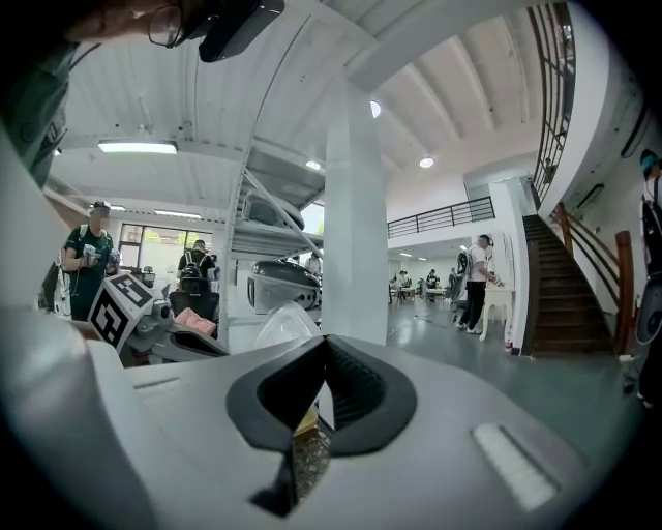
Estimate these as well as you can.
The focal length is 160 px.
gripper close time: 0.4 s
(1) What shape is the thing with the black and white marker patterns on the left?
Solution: a cube
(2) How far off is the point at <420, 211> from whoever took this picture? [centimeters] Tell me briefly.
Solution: 560 centimeters, roughly.
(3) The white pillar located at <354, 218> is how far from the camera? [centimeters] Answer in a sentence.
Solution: That's 69 centimeters.
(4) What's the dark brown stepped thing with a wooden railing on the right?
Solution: It's a staircase leading to an upper level.
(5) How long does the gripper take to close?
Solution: 0.4 s
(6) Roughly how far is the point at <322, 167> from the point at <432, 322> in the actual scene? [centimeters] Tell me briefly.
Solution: 328 centimeters
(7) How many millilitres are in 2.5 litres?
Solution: 2500 ml
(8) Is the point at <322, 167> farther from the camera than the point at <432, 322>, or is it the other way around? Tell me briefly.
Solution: Probably the point at <432, 322>.
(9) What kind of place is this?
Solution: indoor workshop or lab space
